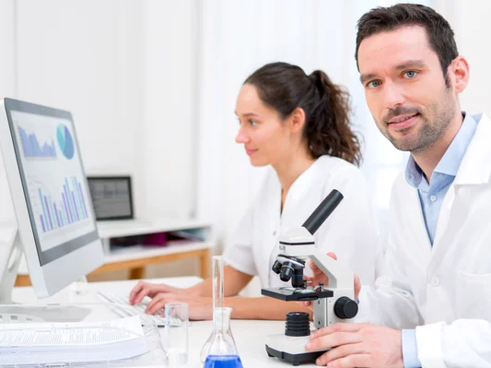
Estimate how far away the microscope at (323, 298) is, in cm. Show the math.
Opposite edges: (336, 190), (296, 365)
Actual size ≈ 32.9 cm
Apparent size = sqrt((336 - 296)^2 + (365 - 190)^2) = 180 px
Focal length ≈ 640 px
Depth = focal length * actual size / apparent size = 640 * 32.9 / 180 = 117.0 cm
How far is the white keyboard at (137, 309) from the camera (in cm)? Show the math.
Opposite edges: (98, 294), (179, 321)
Actual size ≈ 20.3 cm
Apparent size = sqrt((179 - 98)^2 + (321 - 294)^2) = 85 px
Depth = focal length * actual size / apparent size = 640 * 20.3 / 85 = 152.8 cm
